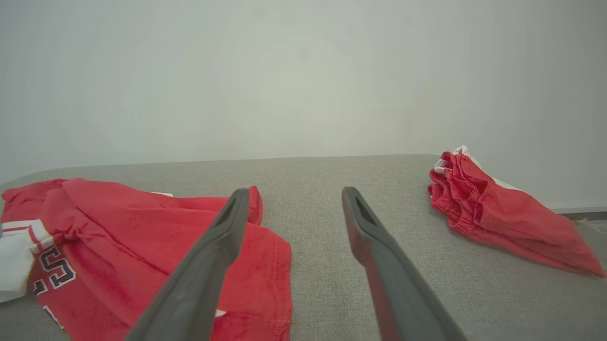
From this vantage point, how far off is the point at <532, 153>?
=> It's about 65.8 centimetres away.
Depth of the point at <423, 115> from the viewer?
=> 62.2 centimetres or so.
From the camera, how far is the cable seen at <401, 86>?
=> I can't tell, because I don't see any cable.
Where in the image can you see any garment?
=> <142, 237>
